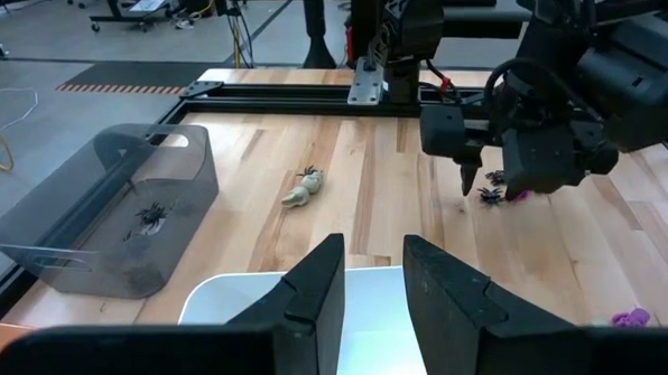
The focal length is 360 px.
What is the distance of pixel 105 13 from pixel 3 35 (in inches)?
39.17

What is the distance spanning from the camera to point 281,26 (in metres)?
3.511

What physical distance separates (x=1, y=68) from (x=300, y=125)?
12.931ft

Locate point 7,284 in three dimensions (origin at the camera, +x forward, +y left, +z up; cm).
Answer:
(35.4, 31.5, -9.4)

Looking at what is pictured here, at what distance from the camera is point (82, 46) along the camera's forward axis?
137.26 inches

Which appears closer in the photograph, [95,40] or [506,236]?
[506,236]

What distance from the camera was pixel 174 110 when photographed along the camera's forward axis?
605mm

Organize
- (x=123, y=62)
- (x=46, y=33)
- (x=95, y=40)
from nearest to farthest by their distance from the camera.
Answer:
(x=123, y=62)
(x=95, y=40)
(x=46, y=33)

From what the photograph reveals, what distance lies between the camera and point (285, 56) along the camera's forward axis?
2.969 m

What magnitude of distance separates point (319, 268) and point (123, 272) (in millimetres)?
305

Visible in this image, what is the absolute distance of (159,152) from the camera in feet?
1.576

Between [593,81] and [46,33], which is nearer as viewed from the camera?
[593,81]

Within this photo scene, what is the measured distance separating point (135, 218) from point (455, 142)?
0.374 meters

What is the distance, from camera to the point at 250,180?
478 millimetres

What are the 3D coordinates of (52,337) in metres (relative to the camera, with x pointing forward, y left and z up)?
(0.035, 0.027, -0.014)

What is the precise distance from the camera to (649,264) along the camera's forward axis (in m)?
0.341

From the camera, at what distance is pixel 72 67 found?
3.102 m

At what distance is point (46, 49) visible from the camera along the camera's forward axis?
11.350 ft

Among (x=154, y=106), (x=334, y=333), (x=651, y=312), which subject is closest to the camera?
(x=334, y=333)

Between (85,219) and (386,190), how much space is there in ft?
1.171

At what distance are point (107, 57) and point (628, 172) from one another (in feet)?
12.587

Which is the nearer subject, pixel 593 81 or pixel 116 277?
pixel 593 81

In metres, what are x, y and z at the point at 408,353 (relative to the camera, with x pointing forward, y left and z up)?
(0.291, -0.060, -0.134)
